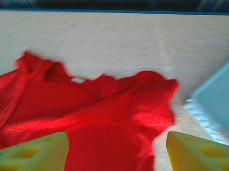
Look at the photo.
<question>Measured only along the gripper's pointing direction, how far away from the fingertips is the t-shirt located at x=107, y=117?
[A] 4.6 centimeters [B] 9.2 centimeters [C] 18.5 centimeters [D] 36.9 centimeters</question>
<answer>[C]</answer>
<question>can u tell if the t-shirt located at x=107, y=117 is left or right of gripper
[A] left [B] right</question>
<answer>[A]</answer>
